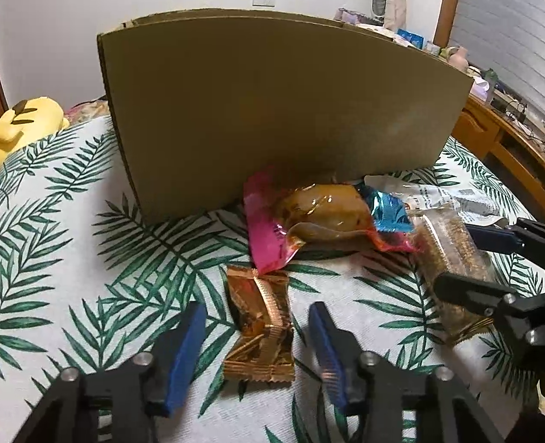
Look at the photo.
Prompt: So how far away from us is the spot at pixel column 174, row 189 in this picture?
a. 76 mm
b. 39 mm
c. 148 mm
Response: c

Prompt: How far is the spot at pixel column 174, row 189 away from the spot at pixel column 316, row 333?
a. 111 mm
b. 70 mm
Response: a

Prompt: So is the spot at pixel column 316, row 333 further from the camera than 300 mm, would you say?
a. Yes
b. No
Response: b

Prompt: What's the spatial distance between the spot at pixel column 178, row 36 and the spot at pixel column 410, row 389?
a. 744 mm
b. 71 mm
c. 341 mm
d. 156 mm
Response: d

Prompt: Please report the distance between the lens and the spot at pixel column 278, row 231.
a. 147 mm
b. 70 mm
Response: a

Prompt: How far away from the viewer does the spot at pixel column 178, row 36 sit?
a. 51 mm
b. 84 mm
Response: b

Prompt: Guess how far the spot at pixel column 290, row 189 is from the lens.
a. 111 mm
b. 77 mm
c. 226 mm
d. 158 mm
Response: d

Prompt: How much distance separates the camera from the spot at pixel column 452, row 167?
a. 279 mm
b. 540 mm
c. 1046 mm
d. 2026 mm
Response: a

